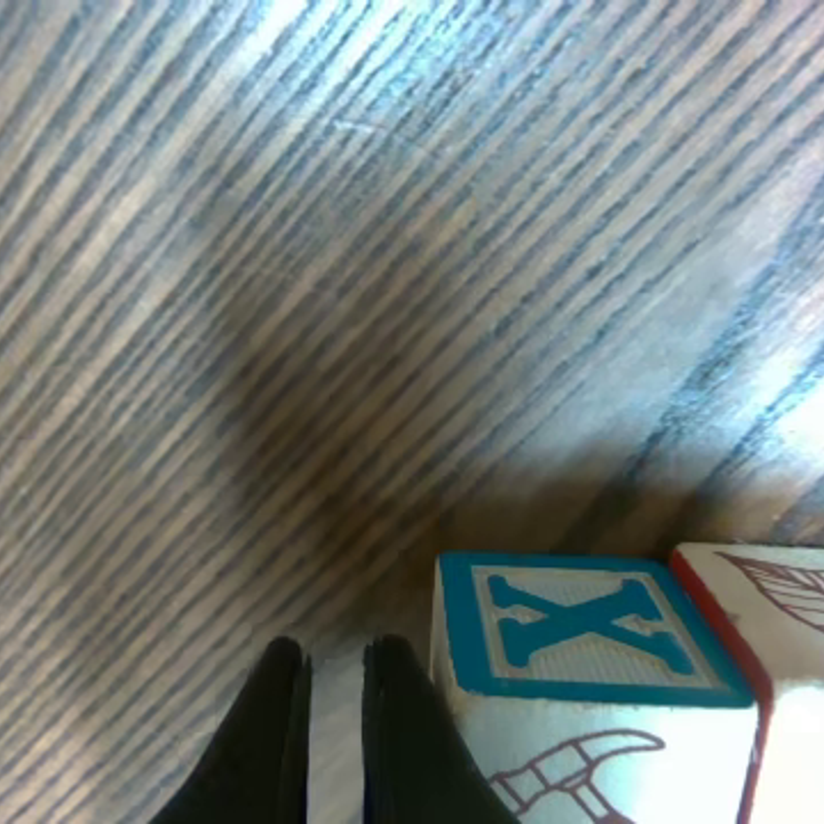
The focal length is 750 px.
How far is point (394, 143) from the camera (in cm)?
8.7
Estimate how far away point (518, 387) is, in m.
0.094
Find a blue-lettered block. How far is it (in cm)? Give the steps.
Pixel: (587, 676)
Edge pixels: (442, 688), (747, 688)
Size in the image = 747 − 442 = 305 px
Actual size ≈ 3.0 cm
Depth = focal length × actual size / size in the image = 750 × 3.0 / 305 = 7.4 cm
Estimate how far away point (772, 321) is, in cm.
8.8
